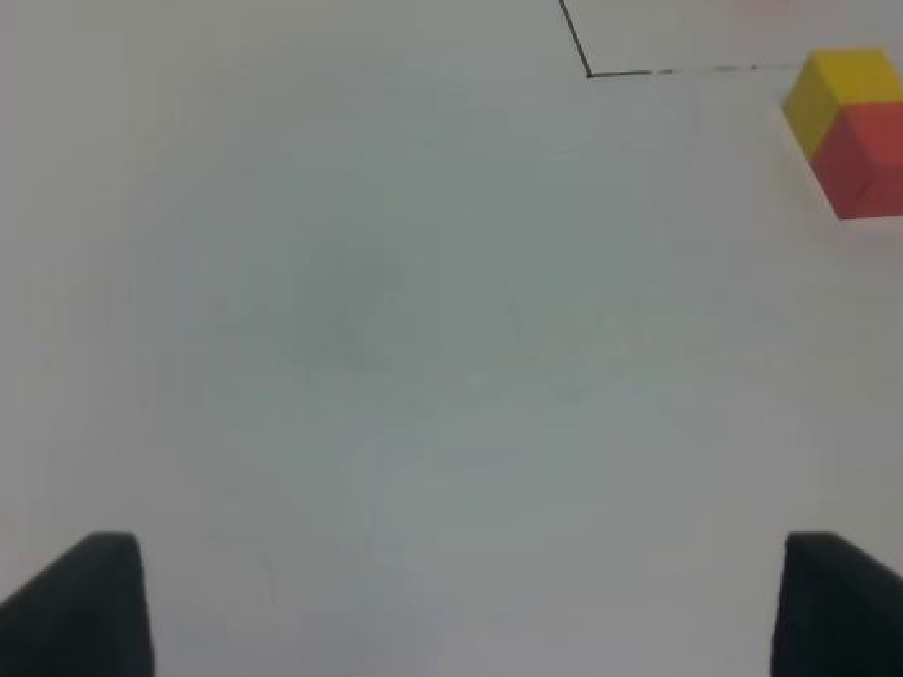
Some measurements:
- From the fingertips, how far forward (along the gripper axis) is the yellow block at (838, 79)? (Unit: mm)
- The yellow block at (838, 79) is 394mm ahead.
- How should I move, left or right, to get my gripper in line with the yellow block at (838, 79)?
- Right, no doubt.
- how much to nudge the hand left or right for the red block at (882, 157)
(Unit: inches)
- About 7.8in to the right, I think.
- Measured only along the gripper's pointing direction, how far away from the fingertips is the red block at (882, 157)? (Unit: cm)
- 35.0cm more.
